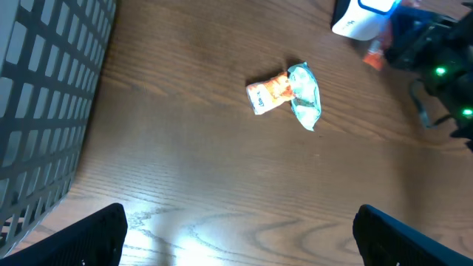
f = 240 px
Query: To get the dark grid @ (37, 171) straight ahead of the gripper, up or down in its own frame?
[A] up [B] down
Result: B
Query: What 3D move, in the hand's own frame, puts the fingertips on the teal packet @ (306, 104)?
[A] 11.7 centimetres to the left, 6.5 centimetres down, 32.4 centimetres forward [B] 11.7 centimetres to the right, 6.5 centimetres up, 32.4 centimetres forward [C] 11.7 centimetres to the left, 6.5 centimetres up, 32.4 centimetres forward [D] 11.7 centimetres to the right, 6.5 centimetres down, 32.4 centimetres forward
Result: D
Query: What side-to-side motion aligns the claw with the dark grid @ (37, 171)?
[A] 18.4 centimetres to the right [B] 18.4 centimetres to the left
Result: B
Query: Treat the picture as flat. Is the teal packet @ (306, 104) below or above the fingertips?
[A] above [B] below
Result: A
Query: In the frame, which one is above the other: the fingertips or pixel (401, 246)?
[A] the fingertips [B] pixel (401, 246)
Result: A
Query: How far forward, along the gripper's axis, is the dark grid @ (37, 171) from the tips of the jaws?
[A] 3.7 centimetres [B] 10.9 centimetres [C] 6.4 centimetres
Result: B
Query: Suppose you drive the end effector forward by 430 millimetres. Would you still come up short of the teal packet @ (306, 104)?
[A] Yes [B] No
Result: B
